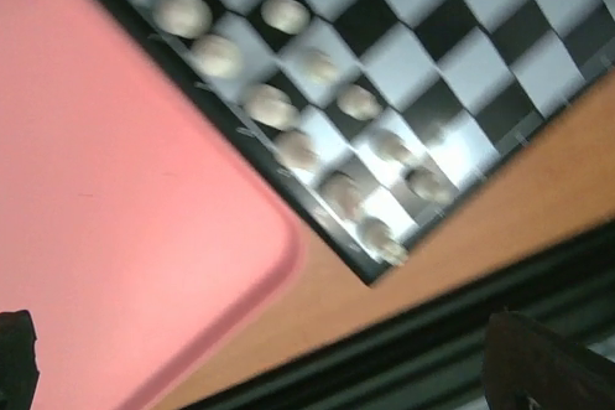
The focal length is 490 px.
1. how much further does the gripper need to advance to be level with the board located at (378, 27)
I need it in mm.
The board located at (378, 27): 187 mm.
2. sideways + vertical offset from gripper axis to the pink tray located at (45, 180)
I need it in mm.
The sideways and vertical offset from the gripper's axis to the pink tray located at (45, 180) is 115 mm to the left and 44 mm down.
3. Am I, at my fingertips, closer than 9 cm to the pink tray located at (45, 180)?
no
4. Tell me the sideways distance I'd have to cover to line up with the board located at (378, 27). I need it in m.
For the board located at (378, 27): 0.061 m to the right.
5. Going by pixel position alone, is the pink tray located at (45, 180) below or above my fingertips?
In the 2D image, the pink tray located at (45, 180) is above the fingertips.
